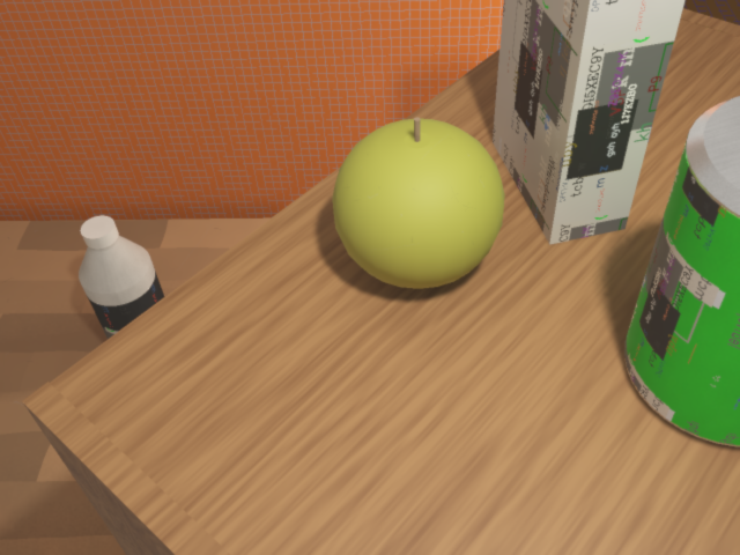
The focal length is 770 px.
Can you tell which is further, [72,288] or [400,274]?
[72,288]

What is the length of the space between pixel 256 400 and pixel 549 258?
0.149 m

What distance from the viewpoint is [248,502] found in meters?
0.280

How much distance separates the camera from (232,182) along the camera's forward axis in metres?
0.928

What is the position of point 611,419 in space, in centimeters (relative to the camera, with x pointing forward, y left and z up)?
(29.6, -9.3, -5.4)

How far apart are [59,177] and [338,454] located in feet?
2.503

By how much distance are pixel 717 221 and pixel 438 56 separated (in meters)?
0.606

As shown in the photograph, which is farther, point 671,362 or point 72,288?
point 72,288

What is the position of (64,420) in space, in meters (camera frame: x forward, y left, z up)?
(0.308, 0.122, -0.057)

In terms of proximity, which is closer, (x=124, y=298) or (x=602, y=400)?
(x=602, y=400)

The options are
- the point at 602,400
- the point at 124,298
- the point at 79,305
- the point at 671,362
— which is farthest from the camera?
the point at 79,305

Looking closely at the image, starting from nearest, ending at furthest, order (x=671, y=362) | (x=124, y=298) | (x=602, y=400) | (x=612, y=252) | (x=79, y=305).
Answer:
(x=671, y=362)
(x=602, y=400)
(x=612, y=252)
(x=124, y=298)
(x=79, y=305)

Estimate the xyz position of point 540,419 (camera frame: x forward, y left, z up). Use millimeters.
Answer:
(298, -66, -55)

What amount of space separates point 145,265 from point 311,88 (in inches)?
10.37

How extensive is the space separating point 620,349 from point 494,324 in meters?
0.053

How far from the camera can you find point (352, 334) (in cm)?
33.1

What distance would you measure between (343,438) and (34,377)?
60.7 centimetres

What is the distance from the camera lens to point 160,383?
0.319 metres

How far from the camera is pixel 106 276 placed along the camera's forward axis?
704mm

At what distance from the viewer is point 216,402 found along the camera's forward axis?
0.311 meters

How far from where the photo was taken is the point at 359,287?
349 mm

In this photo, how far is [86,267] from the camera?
27.96 inches

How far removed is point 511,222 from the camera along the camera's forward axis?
14.69 inches
